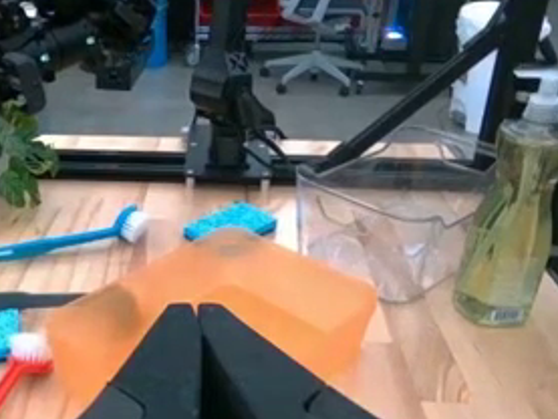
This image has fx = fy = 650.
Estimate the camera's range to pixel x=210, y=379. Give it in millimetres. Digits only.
86

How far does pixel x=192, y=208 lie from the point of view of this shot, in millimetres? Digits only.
884

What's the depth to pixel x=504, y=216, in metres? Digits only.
0.680

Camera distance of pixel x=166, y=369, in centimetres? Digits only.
7.9

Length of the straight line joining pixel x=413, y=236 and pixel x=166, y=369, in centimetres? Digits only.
63.9

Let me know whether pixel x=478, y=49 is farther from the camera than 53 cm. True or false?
true

